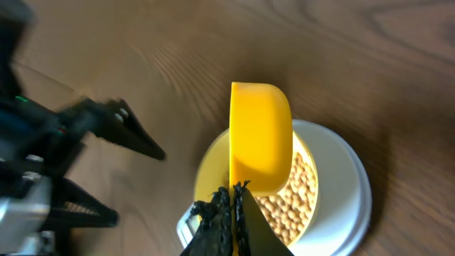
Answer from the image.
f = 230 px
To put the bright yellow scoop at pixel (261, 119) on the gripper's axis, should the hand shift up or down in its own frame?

up

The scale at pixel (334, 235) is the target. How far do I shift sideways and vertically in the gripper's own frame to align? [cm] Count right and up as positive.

(8.8, -8.6)

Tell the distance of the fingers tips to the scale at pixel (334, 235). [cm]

13.8

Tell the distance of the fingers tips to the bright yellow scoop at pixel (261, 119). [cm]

4.8

